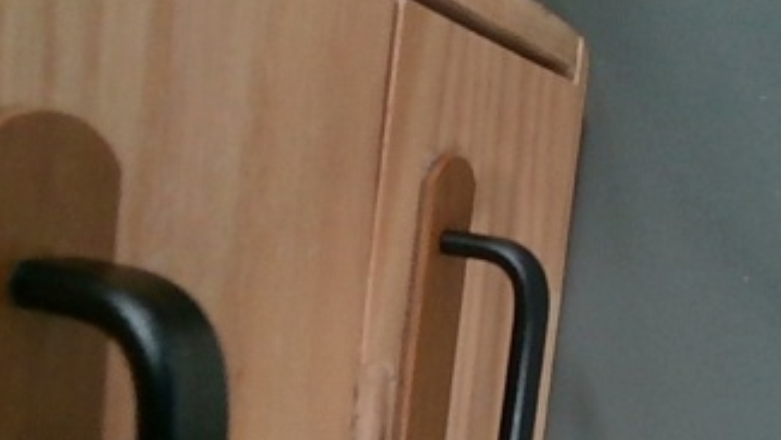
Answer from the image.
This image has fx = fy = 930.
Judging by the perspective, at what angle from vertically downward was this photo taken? 29 degrees
